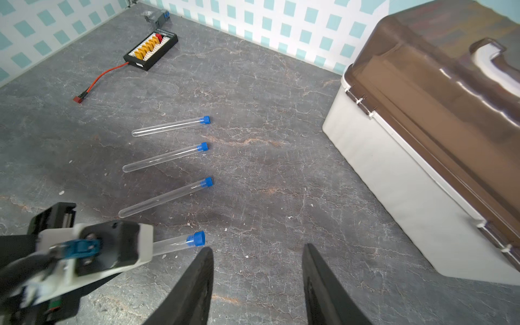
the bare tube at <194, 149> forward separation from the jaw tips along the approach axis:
0.275 m
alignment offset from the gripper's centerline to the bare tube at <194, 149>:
left by 0.129 m, down by 0.065 m
